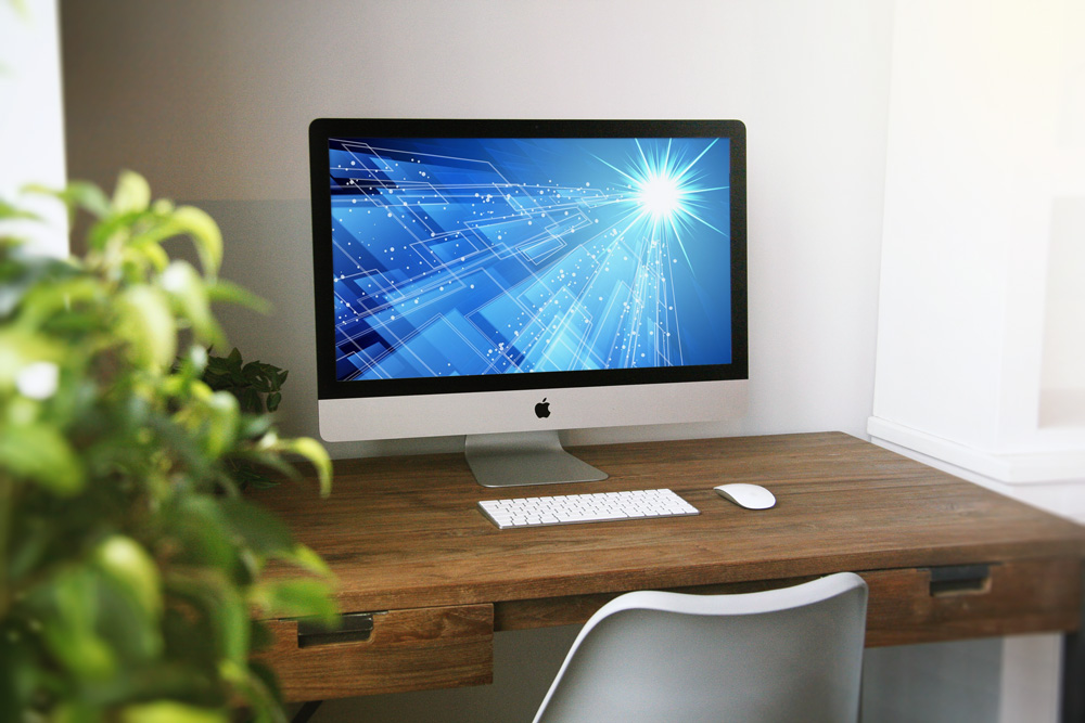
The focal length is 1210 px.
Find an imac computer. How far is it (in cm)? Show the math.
Pixel: (524, 281)
Endpoints: (316, 294), (742, 268)
Size in the image = √((742 − 316)² + (294 − 268)²) = 427 px
Real size ≈ 62.0 cm
Depth = focal length × real size ÷ size in the image = 1210 × 62.0 ÷ 427 = 175.7 cm
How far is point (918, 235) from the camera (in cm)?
197.1
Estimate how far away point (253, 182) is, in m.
1.867
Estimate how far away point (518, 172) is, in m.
1.750
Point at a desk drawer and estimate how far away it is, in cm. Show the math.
Pixel: (387, 655)
Endpoints: (262, 659), (492, 642)
Size in the image = √((492 − 262)² + (659 − 642)²) = 231 px
Real size ≈ 26.7 cm
Depth = focal length × real size ÷ size in the image = 1210 × 26.7 ÷ 231 = 139.9 cm
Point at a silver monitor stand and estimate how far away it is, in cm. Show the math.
Pixel: (524, 460)
Endpoints: (463, 453), (605, 473)
Size in the image = √((605 − 463)² + (473 − 453)²) = 143 px
Real size ≈ 21.8 cm
Depth = focal length × real size ÷ size in the image = 1210 × 21.8 ÷ 143 = 184.5 cm
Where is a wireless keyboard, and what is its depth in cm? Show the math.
Pixel: (585, 508)
Endpoints: (483, 513), (693, 506)
Size in the image = √((693 − 483)² + (513 − 506)²) = 210 px
Real size ≈ 28.2 cm
Depth = focal length × real size ÷ size in the image = 1210 × 28.2 ÷ 210 = 162.5 cm
